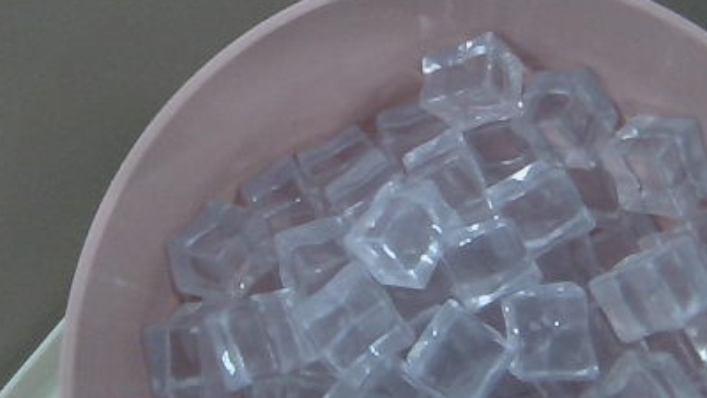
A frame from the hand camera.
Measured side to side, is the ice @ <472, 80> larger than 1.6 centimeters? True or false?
True.
